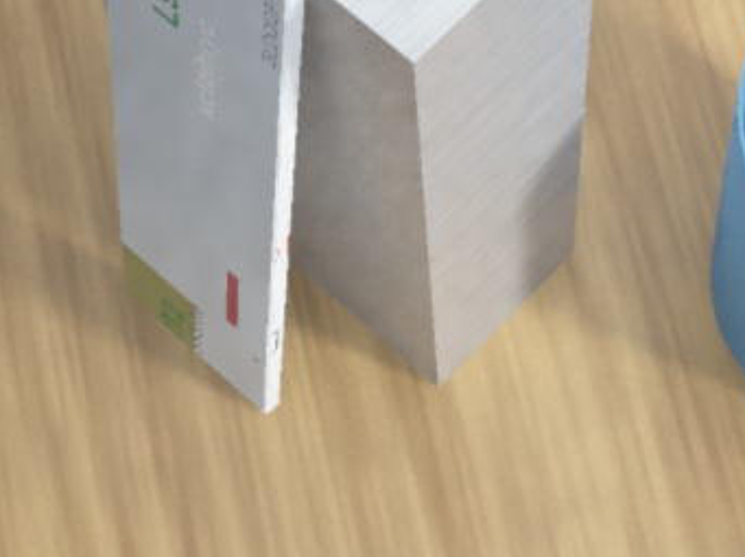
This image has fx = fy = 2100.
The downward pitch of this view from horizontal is 65 deg.
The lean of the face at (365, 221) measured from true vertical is 0 deg.
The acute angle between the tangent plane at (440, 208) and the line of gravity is 0 deg.
